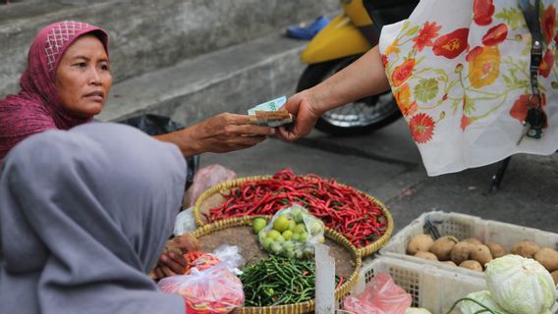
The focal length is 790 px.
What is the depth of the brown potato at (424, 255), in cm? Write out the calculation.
Opposite edges: (413, 255), (438, 259)
True span ≈ 11.3 cm
Apparent span = √((438 - 413)² + (259 - 255)²) = 25 px
Distance from the camera = focal length · true span / apparent span = 790 · 11.3 / 25 = 357.1 cm
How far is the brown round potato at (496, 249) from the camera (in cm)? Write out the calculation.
Opposite edges: (491, 242), (498, 257)
True span ≈ 7.6 cm
Apparent span = √((498 - 491)² + (257 - 242)²) = 17 px
Distance from the camera = focal length · true span / apparent span = 790 · 7.6 / 17 = 353.2 cm
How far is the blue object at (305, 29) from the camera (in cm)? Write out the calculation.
Opposite edges: (285, 36), (330, 20)
True span ≈ 40.9 cm
Apparent span = √((330 - 285)² + (36 - 20)²) = 48 px
Distance from the camera = focal length · true span / apparent span = 790 · 40.9 / 48 = 673.1 cm
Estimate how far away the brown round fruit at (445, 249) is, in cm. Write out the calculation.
Opposite edges: (451, 236), (439, 260)
True span ≈ 12.6 cm
Apparent span = √((451 - 439)² + (260 - 236)²) = 27 px
Distance from the camera = focal length · true span / apparent span = 790 · 12.6 / 27 = 368.7 cm
